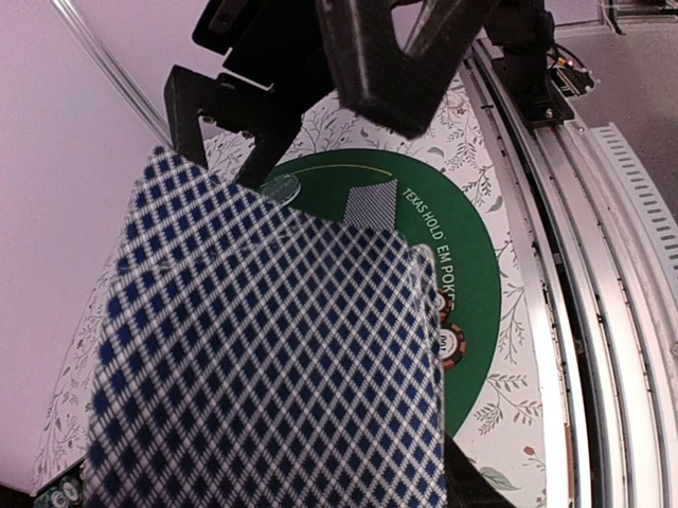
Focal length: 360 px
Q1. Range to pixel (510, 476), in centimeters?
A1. 20.1cm

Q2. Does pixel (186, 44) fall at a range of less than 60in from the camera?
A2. yes

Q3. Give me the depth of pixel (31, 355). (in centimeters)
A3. 44.5cm

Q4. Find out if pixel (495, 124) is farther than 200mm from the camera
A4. yes

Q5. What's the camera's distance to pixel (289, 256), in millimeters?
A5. 62mm

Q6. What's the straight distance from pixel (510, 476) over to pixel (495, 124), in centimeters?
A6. 42.9cm

